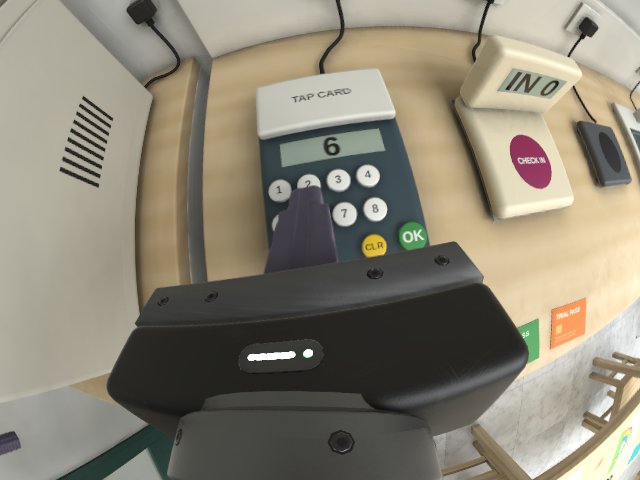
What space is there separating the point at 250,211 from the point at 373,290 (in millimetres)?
226

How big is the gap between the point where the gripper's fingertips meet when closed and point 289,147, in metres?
0.084

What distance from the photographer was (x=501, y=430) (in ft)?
2.646

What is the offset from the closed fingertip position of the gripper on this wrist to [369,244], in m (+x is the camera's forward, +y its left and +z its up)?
(0.024, -0.050, -0.032)

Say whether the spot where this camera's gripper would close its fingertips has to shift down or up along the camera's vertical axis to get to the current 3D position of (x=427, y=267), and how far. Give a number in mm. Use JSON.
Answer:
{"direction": "down", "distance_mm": 36}

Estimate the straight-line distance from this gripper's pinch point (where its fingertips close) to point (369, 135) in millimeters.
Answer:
104

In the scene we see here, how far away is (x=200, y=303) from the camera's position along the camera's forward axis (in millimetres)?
71

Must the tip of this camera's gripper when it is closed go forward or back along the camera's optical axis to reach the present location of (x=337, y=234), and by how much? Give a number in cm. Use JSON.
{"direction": "forward", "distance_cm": 3.4}

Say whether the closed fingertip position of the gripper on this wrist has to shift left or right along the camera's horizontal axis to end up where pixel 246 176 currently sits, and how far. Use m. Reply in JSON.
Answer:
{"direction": "left", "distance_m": 0.075}

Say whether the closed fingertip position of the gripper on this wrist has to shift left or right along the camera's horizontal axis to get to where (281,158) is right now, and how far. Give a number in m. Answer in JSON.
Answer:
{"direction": "left", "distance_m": 0.029}

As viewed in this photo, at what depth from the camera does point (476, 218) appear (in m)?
0.243

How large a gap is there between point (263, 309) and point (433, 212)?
23.3 cm

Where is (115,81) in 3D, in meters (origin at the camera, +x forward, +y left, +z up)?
(0.214, 0.280, 0.217)

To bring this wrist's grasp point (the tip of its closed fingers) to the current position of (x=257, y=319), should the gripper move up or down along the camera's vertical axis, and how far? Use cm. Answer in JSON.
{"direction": "down", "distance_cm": 4.9}

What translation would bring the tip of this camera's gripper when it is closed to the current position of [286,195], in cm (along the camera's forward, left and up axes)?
(3.8, 2.1, 1.2)

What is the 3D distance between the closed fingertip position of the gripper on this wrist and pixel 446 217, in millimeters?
157

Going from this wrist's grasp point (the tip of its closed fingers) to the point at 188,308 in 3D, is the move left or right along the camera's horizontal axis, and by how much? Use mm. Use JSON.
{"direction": "left", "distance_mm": 33}

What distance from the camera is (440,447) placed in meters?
0.838

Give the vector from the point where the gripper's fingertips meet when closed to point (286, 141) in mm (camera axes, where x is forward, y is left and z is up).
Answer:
(53, 25, 70)

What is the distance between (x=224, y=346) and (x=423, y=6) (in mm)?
471
